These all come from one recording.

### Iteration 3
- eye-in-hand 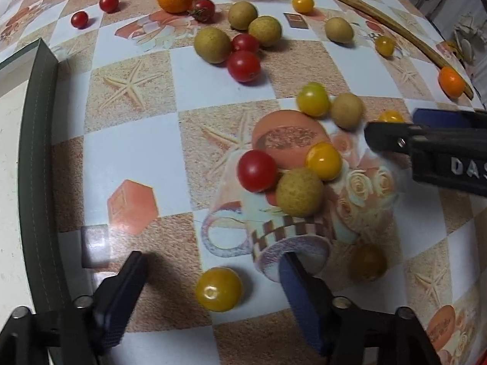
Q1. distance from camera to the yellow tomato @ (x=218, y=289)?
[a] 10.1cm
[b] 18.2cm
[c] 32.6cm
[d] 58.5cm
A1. [a]


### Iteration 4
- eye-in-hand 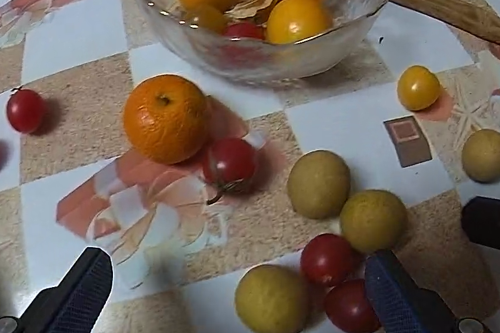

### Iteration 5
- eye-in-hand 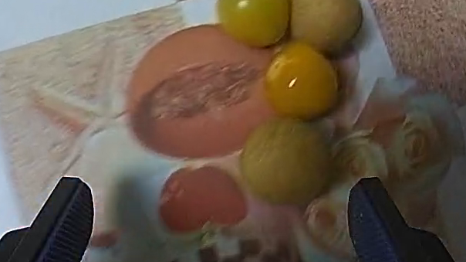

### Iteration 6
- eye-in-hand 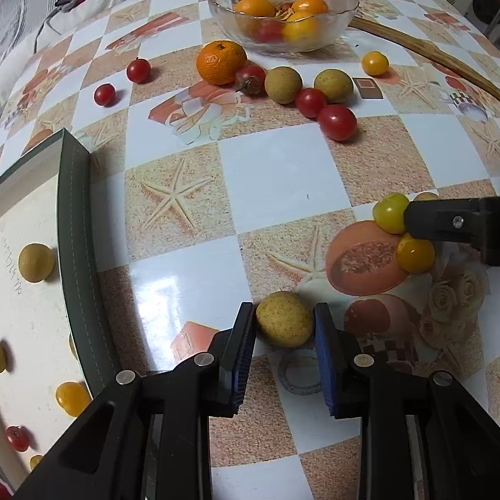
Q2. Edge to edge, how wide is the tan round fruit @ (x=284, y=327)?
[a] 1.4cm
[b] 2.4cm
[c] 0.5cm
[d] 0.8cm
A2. [b]

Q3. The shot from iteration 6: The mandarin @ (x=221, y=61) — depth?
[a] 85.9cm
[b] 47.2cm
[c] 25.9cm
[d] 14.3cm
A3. [d]

